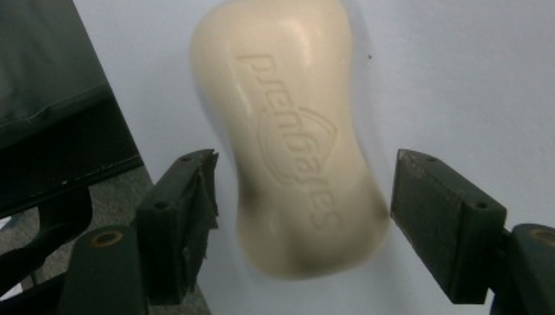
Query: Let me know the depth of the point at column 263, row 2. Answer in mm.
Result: 103 millimetres
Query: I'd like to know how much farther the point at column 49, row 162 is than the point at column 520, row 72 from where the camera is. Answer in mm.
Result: 159 millimetres
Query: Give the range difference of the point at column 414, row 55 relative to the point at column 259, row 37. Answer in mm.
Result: 20 millimetres
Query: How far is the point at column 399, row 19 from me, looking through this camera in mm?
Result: 118 millimetres
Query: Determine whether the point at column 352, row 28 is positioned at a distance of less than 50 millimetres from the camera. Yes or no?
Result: no
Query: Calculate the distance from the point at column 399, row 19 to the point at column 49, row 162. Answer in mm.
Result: 294 millimetres
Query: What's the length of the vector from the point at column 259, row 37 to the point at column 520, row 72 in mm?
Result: 98 millimetres
